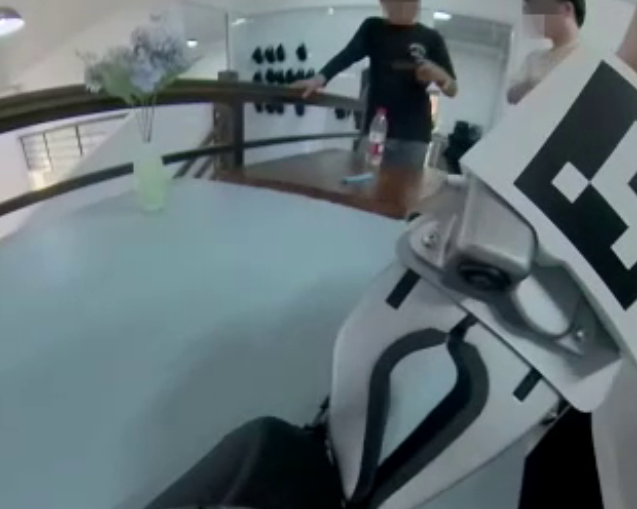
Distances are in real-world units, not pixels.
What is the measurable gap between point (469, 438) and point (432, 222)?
0.274 ft

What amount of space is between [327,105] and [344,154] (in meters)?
0.433

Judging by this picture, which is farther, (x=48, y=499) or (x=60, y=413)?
(x=60, y=413)

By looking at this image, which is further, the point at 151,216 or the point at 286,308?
the point at 151,216

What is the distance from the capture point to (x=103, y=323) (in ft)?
0.778

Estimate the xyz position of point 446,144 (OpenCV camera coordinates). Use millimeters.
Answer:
(1806, -1548, 4658)

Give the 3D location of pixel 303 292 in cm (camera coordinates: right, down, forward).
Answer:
(-1.5, 3.9, 33.7)

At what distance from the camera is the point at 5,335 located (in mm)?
191

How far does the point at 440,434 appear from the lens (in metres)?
0.120

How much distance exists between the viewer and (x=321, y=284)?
35.8cm

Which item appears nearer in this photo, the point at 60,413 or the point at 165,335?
the point at 60,413

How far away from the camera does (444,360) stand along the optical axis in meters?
0.290

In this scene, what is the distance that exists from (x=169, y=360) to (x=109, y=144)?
2.387 meters

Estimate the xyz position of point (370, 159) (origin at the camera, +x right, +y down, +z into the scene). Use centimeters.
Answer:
(22.5, -39.9, 141.8)

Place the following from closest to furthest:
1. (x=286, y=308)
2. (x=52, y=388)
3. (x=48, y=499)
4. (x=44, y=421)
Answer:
1. (x=48, y=499)
2. (x=44, y=421)
3. (x=52, y=388)
4. (x=286, y=308)

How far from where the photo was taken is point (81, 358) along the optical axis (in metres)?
0.193

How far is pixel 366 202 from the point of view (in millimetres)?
875

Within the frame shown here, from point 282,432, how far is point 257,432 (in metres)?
0.013

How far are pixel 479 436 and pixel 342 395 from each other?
0.059 m

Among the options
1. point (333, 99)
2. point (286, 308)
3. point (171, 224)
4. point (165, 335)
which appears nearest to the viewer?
point (165, 335)

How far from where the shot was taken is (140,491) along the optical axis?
11.7 cm

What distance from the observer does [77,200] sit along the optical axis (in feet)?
2.061

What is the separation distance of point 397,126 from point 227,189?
4.323 feet
